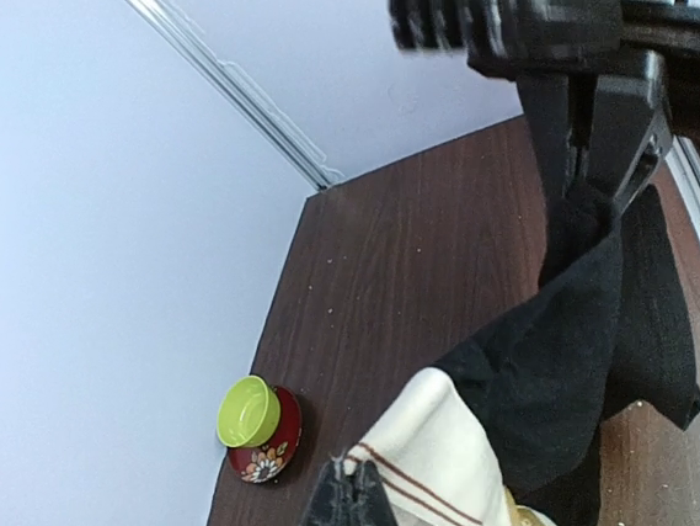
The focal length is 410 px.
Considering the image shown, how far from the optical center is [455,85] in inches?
27.63

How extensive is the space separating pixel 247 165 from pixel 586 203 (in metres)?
0.78

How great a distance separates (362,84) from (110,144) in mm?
474

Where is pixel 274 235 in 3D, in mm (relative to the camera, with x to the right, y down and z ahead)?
(-154, -56, 841)

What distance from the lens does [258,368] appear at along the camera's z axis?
695 millimetres

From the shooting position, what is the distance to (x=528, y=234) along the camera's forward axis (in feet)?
1.69

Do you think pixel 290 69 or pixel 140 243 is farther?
pixel 290 69

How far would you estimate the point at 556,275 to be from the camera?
0.14 meters

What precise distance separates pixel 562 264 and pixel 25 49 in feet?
2.52

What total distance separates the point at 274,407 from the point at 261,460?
0.09m

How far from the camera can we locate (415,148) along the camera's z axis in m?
0.85

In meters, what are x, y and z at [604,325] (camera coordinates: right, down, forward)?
(0.088, 0.021, 0.124)

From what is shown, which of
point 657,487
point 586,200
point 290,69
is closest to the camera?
point 586,200

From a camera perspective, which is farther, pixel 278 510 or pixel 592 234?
pixel 278 510

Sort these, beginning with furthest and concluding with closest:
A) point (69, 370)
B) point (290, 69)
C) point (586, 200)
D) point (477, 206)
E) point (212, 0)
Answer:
point (290, 69), point (212, 0), point (477, 206), point (69, 370), point (586, 200)

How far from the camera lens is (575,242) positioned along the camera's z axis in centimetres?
12.9

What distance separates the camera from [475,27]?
6.2 cm

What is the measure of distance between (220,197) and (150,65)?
298 mm

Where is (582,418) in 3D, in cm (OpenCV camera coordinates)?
(8.8, 5.8, 13.2)

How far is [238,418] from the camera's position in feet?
1.96

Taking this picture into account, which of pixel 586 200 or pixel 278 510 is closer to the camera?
pixel 586 200

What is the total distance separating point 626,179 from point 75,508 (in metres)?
0.66

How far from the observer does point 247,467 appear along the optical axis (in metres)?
0.56
